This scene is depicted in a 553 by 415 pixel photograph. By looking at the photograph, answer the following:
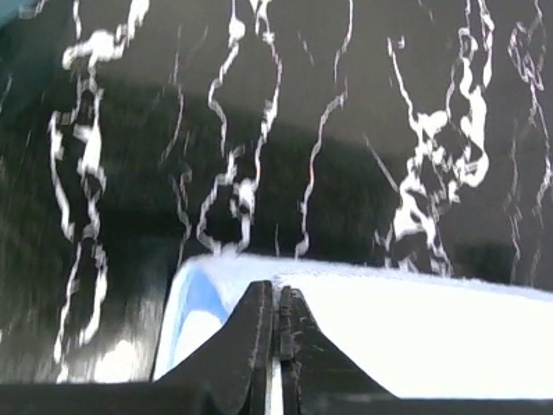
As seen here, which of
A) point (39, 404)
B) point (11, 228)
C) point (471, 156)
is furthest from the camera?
point (471, 156)

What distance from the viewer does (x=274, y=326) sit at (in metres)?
0.112

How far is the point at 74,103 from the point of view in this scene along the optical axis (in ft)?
0.671

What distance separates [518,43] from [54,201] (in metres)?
0.259

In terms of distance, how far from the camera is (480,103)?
294 millimetres

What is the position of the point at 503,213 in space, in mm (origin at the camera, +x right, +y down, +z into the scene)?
(128, 3, 303)

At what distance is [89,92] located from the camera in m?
0.207

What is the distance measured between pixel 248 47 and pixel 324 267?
10.3 cm

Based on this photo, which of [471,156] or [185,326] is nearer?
[185,326]

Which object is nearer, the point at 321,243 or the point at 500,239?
the point at 321,243

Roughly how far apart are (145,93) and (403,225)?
139mm

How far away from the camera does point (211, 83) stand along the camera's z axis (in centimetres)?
22.8

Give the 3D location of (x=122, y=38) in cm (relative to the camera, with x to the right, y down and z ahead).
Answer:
(-5.9, -6.5, 21.2)

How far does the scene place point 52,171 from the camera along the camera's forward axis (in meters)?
0.201

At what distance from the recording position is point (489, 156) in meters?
0.298

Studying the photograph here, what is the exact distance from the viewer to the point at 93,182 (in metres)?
0.207

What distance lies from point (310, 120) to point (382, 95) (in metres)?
0.043

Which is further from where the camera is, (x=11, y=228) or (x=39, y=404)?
(x=11, y=228)

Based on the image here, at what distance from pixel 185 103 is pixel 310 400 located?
0.172 meters

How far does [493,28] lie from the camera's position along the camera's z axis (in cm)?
29.8

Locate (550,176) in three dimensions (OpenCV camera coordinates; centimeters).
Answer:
(16.4, -1.8, 32.0)

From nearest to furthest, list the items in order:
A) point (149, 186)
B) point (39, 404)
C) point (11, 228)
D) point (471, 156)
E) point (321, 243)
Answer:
point (39, 404)
point (11, 228)
point (149, 186)
point (321, 243)
point (471, 156)
